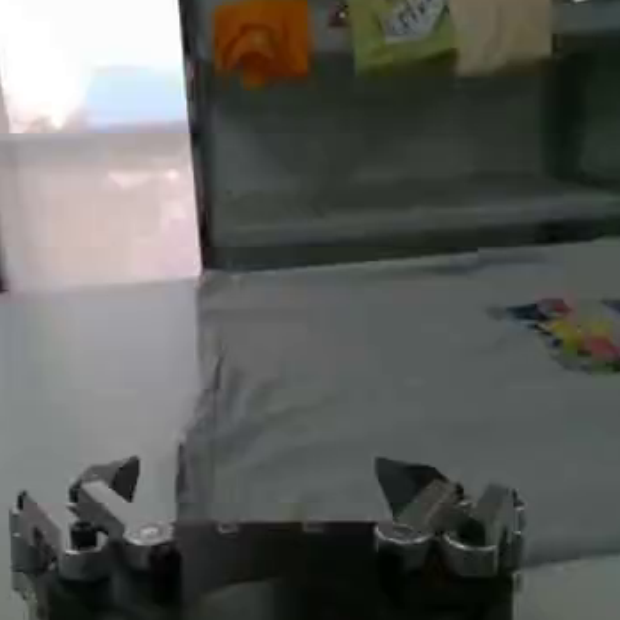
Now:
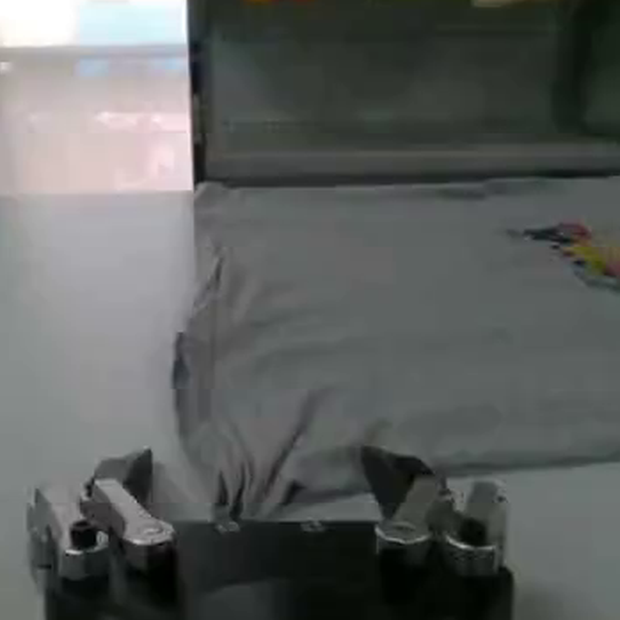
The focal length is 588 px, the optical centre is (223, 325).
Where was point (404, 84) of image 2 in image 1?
[399, 145]
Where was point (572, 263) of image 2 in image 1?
[550, 344]
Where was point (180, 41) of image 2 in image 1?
[182, 122]
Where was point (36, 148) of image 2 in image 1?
[51, 223]
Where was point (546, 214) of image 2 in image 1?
[529, 287]
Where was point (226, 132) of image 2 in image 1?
[231, 201]
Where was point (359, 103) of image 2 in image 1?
[357, 166]
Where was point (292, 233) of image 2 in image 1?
[289, 322]
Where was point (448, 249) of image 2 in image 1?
[435, 333]
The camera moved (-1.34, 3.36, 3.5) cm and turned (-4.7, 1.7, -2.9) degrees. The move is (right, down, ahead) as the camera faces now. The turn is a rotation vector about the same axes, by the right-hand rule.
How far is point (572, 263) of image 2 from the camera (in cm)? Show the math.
Same point in image 1: (550, 344)
Lens distortion: small
Corrected for the turn = (550, 344) rotated by (4.7, -1.7, 2.9) degrees = (527, 312)
Parallax in y = 312 - 263 = 49 px
Pixels from centre = 312 - 325 = -13 px
Depth = (focal length * move down - pixels from centre * move ahead) / parallax = (588 * 3.36 - (-13) * 3.5) / 49 = (1975.68 - (-45.5)) / 49 = 2021.18 / 49 = 41.2 cm
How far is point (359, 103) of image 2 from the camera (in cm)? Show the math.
Same point in image 1: (357, 166)
Lens distortion: small
Corrected for the turn = (357, 166) rotated by (4.7, -1.7, 2.9) degrees = (351, 121)
Parallax in y = 121 - 103 = 18 px
Pixels from centre = 121 - 325 = -204 px
Depth = (focal length * move down - pixels from centre * move ahead) / parallax = (588 * 3.36 - (-204) * 3.5) / 18 = (1975.68 - (-714)) / 18 = 2689.68 / 18 = 149.4 cm
